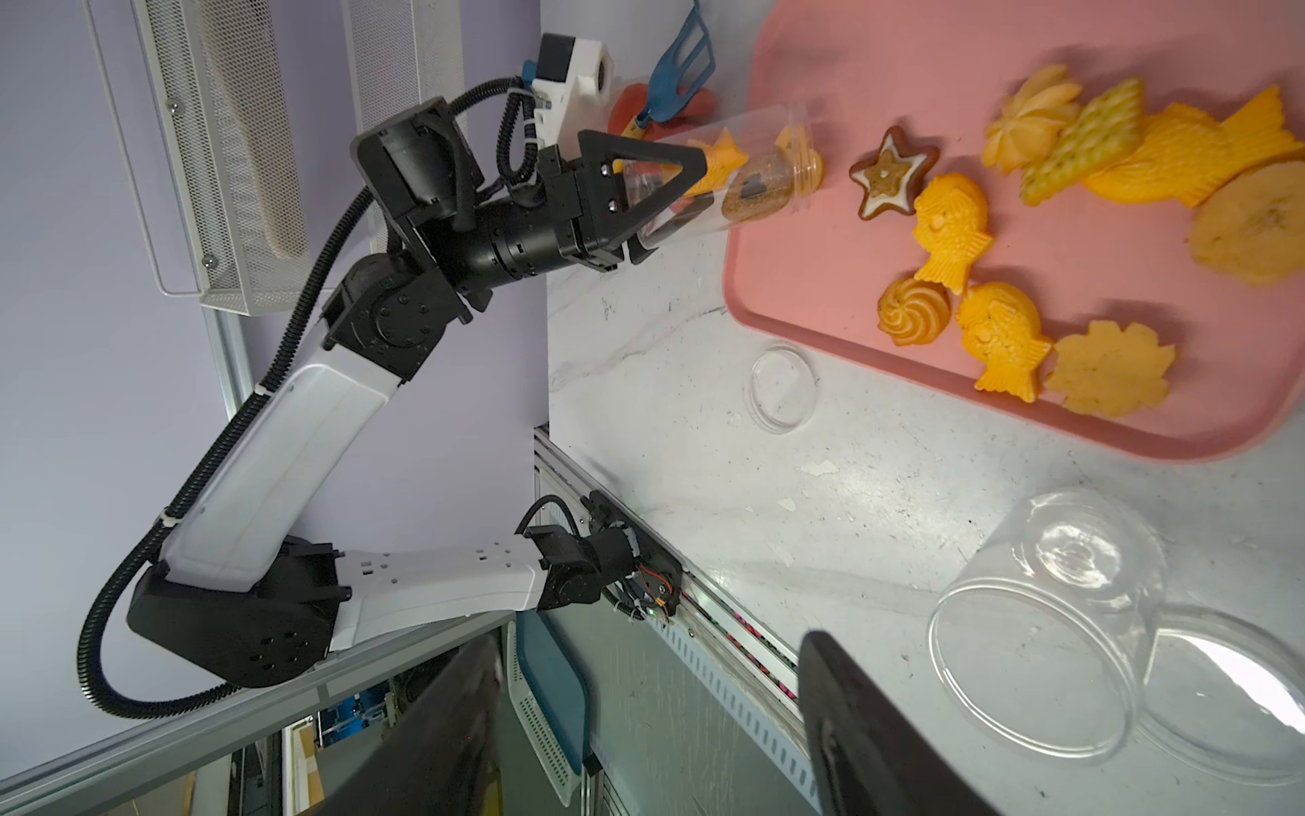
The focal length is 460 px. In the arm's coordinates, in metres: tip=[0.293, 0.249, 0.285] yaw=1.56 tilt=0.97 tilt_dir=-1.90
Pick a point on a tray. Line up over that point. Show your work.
Tray: pixel (919, 63)
Where the gripper would land: (1053, 439)
Gap right in the picture ≈ -0.086 m
Gap up in the picture ≈ 0.196 m
Picture right, in the arm's axes = (cos(yaw), sin(yaw)) = (cos(1.56), sin(1.56)) = (0.011, 1.000)
Picture up, in the arm's axes = (-sin(yaw), cos(yaw)) = (-1.000, 0.011)
Move = gap right · picture right + gap up · picture up = -0.086 · (0.011, 1.000) + 0.196 · (-1.000, 0.011) = (-0.197, -0.084) m
New position = tip + move = (0.293, 0.249) + (-0.197, -0.084) = (0.096, 0.165) m
Length of the move = √((-0.197)² + (-0.084)²) = 0.214 m
Lined up already (within 0.02 m)? 0.214 ≥ 0.02, so no
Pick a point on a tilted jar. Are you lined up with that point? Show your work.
Tilted jar: pixel (750, 176)
Where the gripper would land: (1053, 439)
Gap right in the picture ≈ -0.154 m
Gap up in the picture ≈ 0.141 m
Picture right, in the arm's axes = (cos(yaw), sin(yaw)) = (cos(1.56), sin(1.56)) = (0.011, 1.000)
Picture up, in the arm's axes = (-sin(yaw), cos(yaw)) = (-1.000, 0.011)
Move = gap right · picture right + gap up · picture up = -0.154 · (0.011, 1.000) + 0.141 · (-1.000, 0.011) = (-0.143, -0.152) m
New position = tip + move = (0.293, 0.249) + (-0.143, -0.152) = (0.150, 0.097) m
Length of the move = √((-0.143)² + (-0.152)²) = 0.209 m
Lined up (within 0.02 m)? 0.209 ≥ 0.02, so no
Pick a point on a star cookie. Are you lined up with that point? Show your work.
Star cookie: pixel (891, 179)
Where the gripper would land: (1053, 439)
Gap right in the picture ≈ -0.089 m
Gap up in the picture ≈ 0.135 m
Picture right, in the arm's axes = (cos(yaw), sin(yaw)) = (cos(1.56), sin(1.56)) = (0.011, 1.000)
Picture up, in the arm's axes = (-sin(yaw), cos(yaw)) = (-1.000, 0.011)
Move = gap right · picture right + gap up · picture up = -0.089 · (0.011, 1.000) + 0.135 · (-1.000, 0.011) = (-0.136, -0.088) m
New position = tip + move = (0.293, 0.249) + (-0.136, -0.088) = (0.157, 0.161) m
Length of the move = √((-0.136)² + (-0.088)²) = 0.162 m
Lined up (within 0.02 m)? 0.162 ≥ 0.02, so no
